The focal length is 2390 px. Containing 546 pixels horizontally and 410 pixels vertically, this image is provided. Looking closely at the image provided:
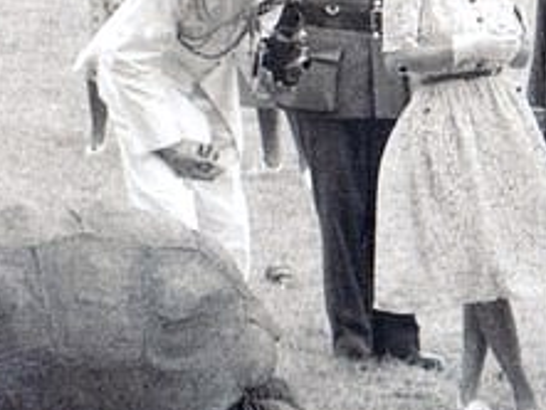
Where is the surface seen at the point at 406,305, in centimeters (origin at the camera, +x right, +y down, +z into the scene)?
(49, 37, 877)

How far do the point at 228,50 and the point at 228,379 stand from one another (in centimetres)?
189

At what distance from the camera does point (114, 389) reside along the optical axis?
6.52 meters

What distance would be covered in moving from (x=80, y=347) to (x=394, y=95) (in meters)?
3.62

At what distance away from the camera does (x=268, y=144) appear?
14648 millimetres

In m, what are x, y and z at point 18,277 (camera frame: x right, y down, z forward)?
(-0.69, 0.20, 6.55)

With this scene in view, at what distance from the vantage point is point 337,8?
997 cm

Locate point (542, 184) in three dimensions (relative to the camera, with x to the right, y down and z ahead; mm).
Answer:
(988, -77, 8755)

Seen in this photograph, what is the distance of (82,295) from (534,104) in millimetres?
3875

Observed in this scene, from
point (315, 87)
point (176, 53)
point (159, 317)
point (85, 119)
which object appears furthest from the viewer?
point (85, 119)

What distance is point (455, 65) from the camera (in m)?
8.66

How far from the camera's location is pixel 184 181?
8287 millimetres

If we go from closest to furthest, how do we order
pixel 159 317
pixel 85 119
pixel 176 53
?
1. pixel 159 317
2. pixel 176 53
3. pixel 85 119

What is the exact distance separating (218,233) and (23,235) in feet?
5.87

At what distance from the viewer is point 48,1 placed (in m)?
22.9

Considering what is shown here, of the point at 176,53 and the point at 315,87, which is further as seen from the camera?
the point at 315,87

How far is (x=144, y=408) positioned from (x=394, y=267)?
2413mm

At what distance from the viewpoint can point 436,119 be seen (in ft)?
28.9

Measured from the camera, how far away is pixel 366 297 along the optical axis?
10169 mm

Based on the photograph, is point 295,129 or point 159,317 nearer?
point 159,317

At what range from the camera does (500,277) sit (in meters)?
8.63

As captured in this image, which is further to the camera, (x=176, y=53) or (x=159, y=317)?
(x=176, y=53)

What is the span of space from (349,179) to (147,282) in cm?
346
